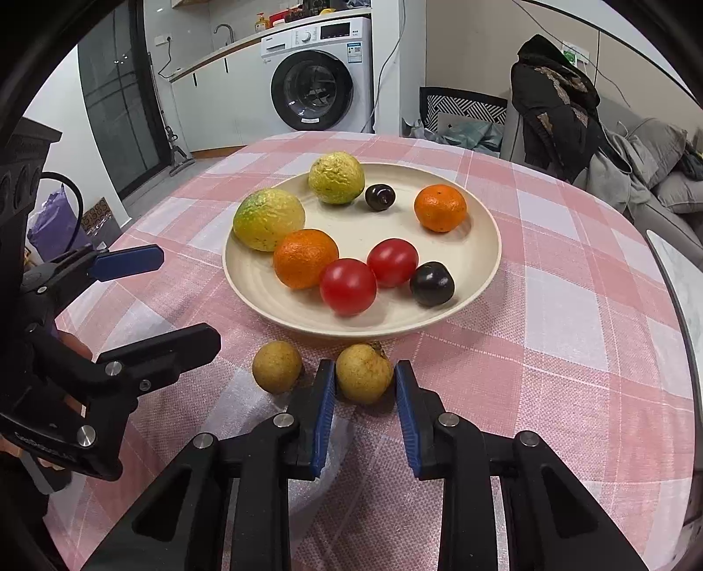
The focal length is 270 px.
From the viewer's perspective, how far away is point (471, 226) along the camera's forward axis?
195 mm

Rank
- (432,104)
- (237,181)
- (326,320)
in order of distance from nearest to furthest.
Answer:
(326,320) → (237,181) → (432,104)

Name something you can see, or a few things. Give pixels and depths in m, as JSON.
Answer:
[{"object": "cream plate", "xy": [477, 246], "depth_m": 0.179}, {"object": "washing machine", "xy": [323, 84], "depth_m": 1.082}]

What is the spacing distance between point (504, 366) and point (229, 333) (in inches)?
6.56

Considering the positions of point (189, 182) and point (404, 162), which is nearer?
point (404, 162)

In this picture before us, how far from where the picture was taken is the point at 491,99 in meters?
1.11

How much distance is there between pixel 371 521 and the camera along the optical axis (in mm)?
91

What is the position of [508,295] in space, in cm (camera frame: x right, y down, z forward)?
(9.8, -0.6, 16.6)

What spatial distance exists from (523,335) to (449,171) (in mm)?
232

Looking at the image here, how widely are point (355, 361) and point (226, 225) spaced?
0.681 ft

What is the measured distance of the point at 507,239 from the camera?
204mm

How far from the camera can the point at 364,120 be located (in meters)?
1.07

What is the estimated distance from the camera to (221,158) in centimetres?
166.4

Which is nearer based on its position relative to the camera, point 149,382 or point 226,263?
point 149,382

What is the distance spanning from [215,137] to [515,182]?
2137 mm

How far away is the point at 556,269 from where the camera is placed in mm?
181

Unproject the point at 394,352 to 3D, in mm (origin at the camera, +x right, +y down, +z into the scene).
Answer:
(16, 26, 145)

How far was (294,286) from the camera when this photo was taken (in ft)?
0.52
